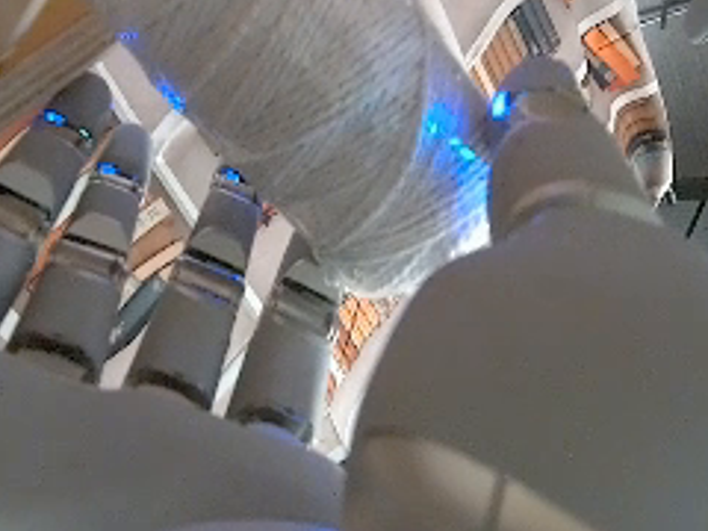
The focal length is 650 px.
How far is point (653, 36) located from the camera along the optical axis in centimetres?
209.0

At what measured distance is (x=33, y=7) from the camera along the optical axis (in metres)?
0.100

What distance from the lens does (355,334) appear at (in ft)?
2.379

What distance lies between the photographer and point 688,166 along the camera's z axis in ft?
7.569

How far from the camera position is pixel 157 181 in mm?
542

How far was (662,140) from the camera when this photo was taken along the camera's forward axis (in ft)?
3.868

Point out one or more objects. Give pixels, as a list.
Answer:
- string [269, 33]

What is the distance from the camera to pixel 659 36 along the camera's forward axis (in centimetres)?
208.3
